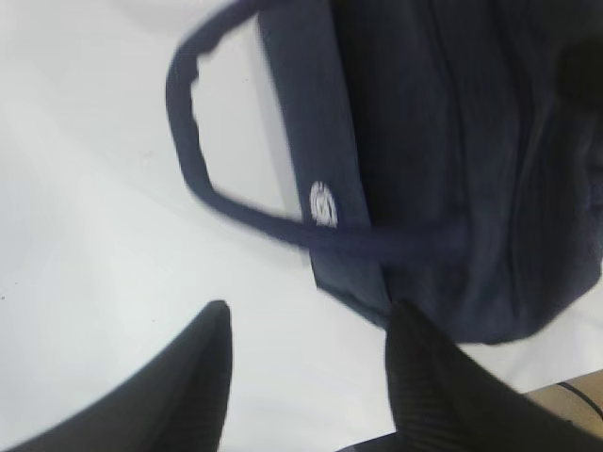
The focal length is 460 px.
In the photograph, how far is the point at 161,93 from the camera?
343 mm

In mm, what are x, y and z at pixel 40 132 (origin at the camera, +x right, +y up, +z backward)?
(-184, 56, -331)

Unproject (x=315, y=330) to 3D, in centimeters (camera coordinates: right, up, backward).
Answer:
(1.1, -9.5, -37.1)

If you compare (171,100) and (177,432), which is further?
(171,100)

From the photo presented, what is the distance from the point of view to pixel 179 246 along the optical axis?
13.72 inches

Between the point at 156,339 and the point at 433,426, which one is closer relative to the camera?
the point at 433,426

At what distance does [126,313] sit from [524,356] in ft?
1.09

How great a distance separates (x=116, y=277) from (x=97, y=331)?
0.04 metres

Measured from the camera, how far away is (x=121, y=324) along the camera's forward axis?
0.34m

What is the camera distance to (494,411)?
0.07 m

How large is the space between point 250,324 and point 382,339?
0.362ft

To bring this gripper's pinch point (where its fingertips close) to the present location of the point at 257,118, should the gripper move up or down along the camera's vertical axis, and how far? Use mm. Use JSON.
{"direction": "up", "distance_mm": 106}

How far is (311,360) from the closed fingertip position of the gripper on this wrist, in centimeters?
26.6

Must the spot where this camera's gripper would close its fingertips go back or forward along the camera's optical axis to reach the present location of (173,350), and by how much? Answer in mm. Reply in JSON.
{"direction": "back", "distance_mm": 28}

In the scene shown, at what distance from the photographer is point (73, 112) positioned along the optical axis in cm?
33.3

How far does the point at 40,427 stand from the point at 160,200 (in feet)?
0.61

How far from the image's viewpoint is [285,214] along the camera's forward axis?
0.36m

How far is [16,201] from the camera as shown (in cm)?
33.0

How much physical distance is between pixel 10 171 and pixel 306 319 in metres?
0.24

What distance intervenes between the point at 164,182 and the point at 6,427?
209 mm

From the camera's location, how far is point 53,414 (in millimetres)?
340

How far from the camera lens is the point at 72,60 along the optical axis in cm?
33.2

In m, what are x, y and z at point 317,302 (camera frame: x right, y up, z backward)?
(0.013, -0.074, -0.370)

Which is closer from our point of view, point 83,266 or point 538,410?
point 538,410

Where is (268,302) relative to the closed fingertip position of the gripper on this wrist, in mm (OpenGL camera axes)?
(-29, -37, -243)
